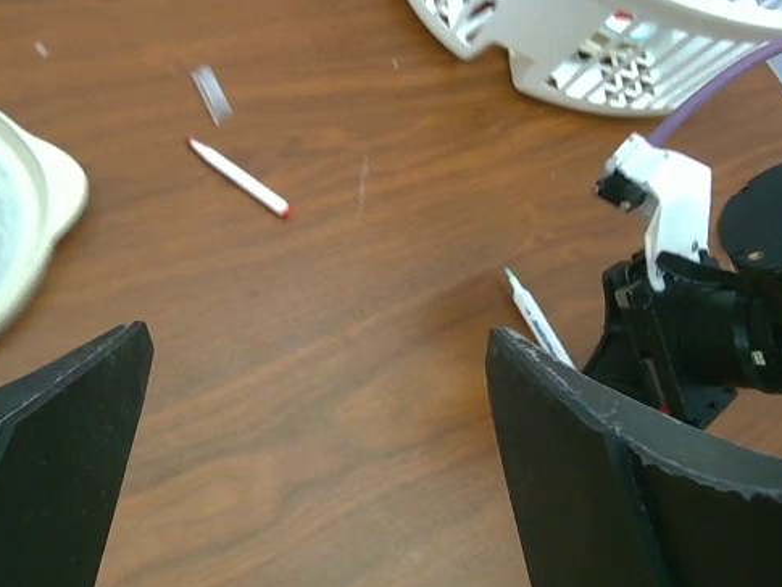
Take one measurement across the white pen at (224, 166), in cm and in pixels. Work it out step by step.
Real size ≈ 8.8 cm
Opposite edges: (187, 139), (290, 214)
Size in pixels = √((290 − 187)² + (214 − 139)²) = 127 px
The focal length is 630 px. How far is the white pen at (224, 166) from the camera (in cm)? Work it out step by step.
Depth = focal length × real size ÷ size in pixels = 630 × 8.8 ÷ 127 = 43.7 cm
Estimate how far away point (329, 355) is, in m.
0.403
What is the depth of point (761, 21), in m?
0.417
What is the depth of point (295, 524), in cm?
35.6
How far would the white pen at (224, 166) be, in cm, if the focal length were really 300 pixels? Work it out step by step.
Depth = focal length × real size ÷ size in pixels = 300 × 8.8 ÷ 127 = 20.8 cm
